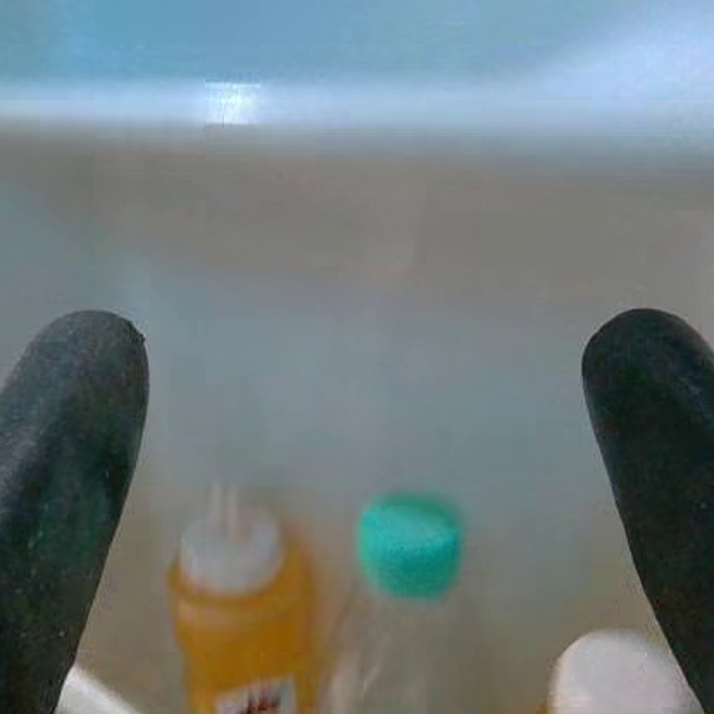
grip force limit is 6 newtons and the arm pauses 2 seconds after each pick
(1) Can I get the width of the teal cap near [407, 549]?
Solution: 1.0 inches.
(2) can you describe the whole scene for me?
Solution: two dark gripper fingers are spread open on the left and right sides of the view. below and between them are a yellow-orange bottle with a white top, a clear bottle with a teal cap, and part of another white rounded top. the background is a blurry grey-blue surface with a bright bluish band across the top.
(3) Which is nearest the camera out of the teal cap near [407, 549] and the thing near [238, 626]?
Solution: The teal cap.
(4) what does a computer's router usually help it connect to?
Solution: the internet or a local network
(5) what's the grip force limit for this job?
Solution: 6 newtons
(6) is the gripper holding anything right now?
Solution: no, it's empty
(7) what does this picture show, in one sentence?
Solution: an open dark gripper above a few blurry bottles, against a pale grey-blue background.
